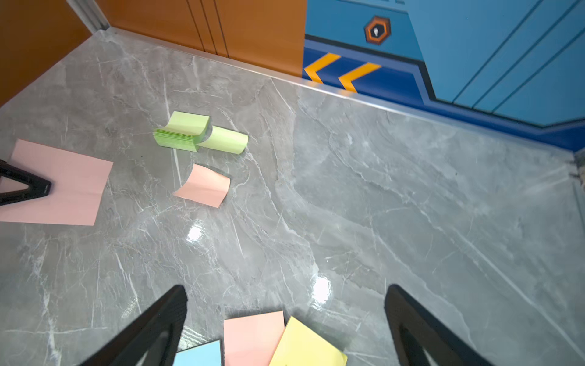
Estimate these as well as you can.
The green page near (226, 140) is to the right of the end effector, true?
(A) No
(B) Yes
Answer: A
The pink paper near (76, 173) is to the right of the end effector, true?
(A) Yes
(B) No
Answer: B
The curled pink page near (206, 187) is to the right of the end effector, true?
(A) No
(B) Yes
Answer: A
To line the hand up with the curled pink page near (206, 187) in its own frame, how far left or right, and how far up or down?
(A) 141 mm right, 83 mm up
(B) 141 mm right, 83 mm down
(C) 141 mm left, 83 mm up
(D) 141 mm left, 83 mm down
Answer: D
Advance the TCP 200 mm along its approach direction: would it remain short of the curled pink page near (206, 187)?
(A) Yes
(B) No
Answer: A
